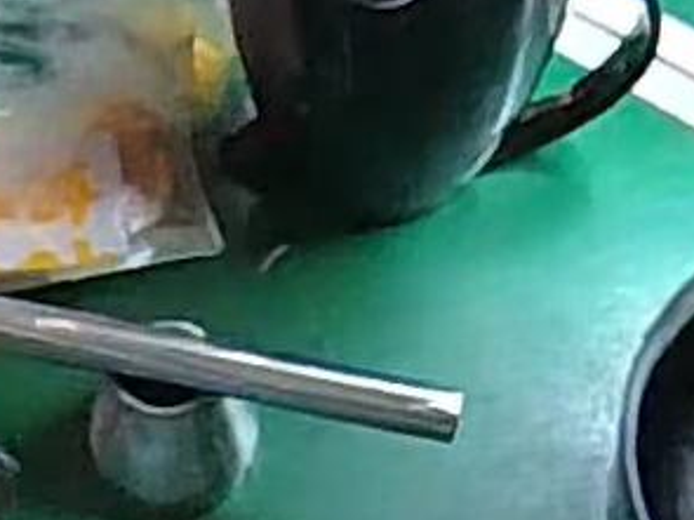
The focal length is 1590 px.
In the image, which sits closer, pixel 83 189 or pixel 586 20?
pixel 83 189

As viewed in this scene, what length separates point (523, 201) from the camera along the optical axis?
0.65m

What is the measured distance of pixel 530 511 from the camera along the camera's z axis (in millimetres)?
572

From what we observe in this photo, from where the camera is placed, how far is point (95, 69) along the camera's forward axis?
60.3 cm

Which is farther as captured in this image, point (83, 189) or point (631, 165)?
point (631, 165)

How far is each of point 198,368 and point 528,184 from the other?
188mm

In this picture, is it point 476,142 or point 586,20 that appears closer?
point 476,142

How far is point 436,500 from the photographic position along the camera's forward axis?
575mm

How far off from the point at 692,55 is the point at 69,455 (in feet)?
1.03

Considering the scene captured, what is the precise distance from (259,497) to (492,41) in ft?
0.62

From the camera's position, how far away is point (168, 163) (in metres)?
0.62

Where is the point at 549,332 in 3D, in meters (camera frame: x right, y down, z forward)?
(0.075, 0.028, 0.610)

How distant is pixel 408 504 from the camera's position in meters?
0.57

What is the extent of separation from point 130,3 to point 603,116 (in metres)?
0.20

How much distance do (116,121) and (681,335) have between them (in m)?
0.27

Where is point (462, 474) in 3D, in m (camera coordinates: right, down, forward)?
(0.041, 0.078, 0.581)

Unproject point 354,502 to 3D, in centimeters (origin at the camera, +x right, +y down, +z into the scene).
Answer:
(0.2, 8.8, 57.4)

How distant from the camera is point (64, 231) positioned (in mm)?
593

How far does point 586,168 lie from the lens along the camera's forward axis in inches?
26.17

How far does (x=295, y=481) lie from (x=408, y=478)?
41mm

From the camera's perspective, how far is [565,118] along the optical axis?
0.66 metres
